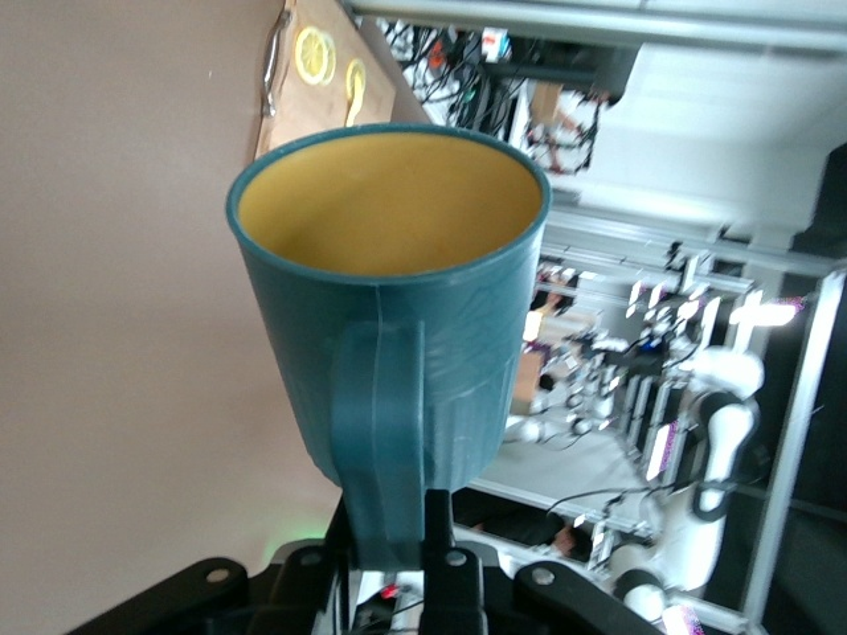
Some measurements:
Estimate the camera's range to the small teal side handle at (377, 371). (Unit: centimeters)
10.1 centimeters.
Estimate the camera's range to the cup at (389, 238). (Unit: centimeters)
17.0 centimeters.
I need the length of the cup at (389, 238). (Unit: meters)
0.110 meters.
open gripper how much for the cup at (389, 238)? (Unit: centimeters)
6.6 centimeters.
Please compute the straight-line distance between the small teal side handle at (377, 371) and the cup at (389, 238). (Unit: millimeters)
79 millimeters.
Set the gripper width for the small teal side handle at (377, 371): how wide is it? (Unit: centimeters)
1.7 centimeters.
